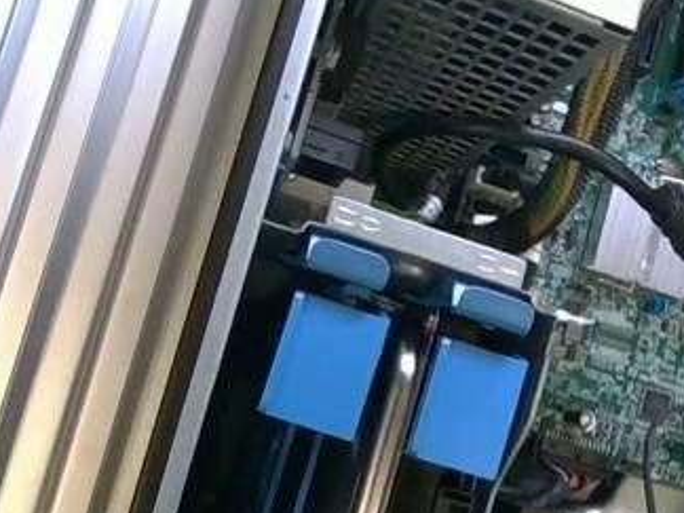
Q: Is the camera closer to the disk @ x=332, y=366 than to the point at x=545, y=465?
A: Yes.
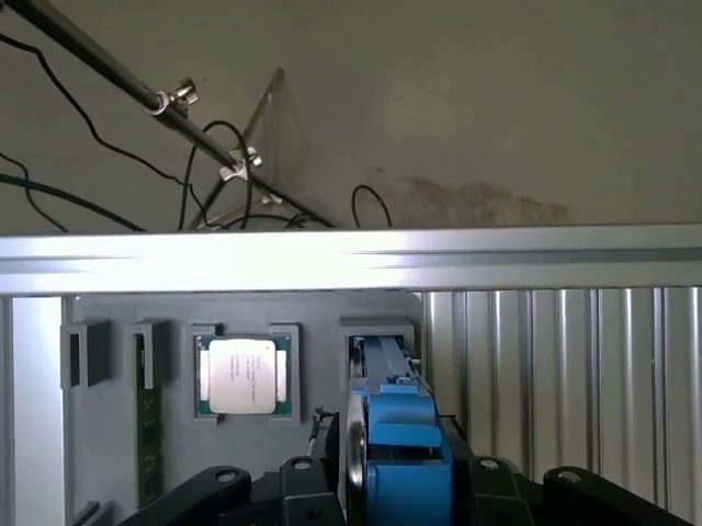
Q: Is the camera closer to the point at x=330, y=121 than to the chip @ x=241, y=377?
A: No.
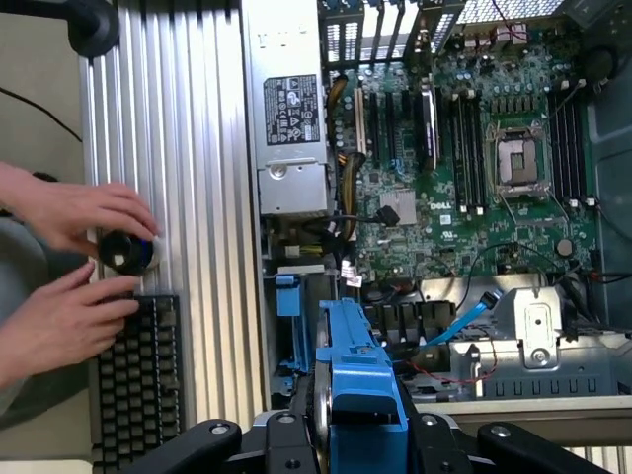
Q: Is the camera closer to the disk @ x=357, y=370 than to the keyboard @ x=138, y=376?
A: Yes.
